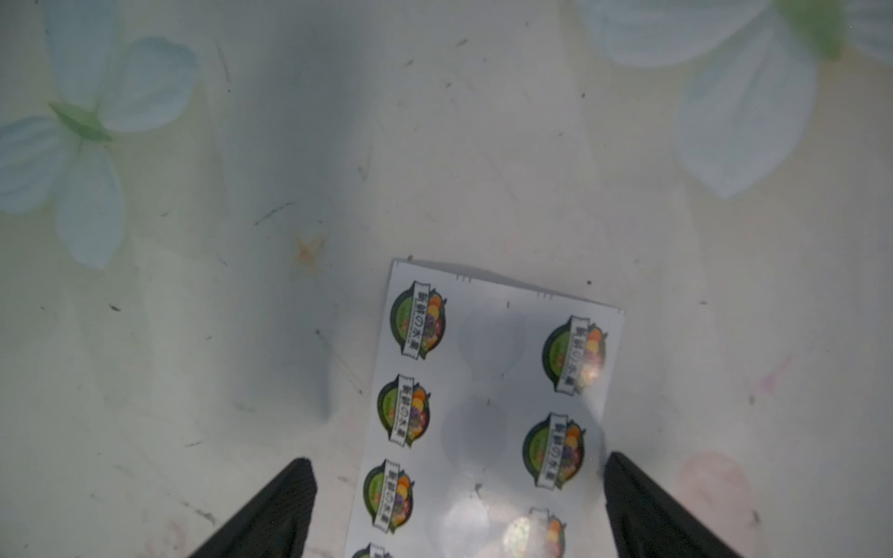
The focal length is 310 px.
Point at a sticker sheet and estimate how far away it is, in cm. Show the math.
Pixel: (487, 386)
Edges: (368, 407), (605, 433)
Size in pixels = sqrt((605 - 368)**2 + (433 - 407)**2) = 238 px
Physical size ~ 8.0 cm
Distance from the camera = focal length * physical size / size in pixels = 310 * 8.0 / 238 = 10.4 cm
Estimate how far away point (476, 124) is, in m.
0.102
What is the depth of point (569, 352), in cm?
10.0
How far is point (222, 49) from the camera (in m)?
0.115
